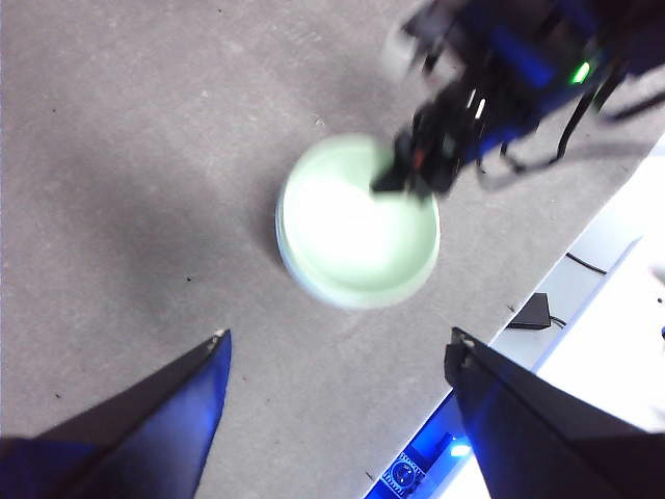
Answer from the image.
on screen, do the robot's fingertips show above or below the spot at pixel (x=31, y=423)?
above
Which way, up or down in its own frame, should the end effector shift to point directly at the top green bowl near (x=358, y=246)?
down
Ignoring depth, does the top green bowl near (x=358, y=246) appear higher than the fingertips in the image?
yep
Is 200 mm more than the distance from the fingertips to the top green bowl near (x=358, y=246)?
nope
